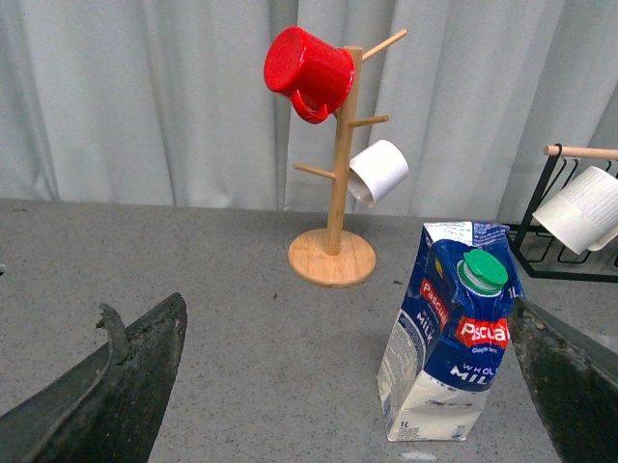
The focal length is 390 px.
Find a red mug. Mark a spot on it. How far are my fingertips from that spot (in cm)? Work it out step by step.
Where the fingertips would meet: at (342, 319), depth ≈ 10.2 cm
Red mug: at (310, 71), depth ≈ 37.3 cm
Forward = object depth − fingertip depth = 37.3 − 10.2 = 27.1 cm
Right of the fingertips ≈ -0.7 cm
Down from the fingertips ≈ -18.2 cm
Total distance = √(forward² + right² + down²) = √(27.1² + (-0.7)² + (-18.2)²) = 32.7 cm
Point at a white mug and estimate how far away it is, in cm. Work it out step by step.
Location: (580, 216)
Edge pixels: (566, 186), (609, 239)
Size in the image = √((609 − 566)² + (239 − 186)²) = 68 px
True size ≈ 9.5 cm
Depth = focal length × true size ÷ size in the image = 390 × 9.5 ÷ 68 = 54.5 cm
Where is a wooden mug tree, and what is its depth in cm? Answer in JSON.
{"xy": [329, 256], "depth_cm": 56.9}
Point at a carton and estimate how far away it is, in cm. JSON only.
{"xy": [449, 338], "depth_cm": 26.5}
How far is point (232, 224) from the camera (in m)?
0.65
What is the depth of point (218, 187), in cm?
67.1
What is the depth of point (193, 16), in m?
0.52
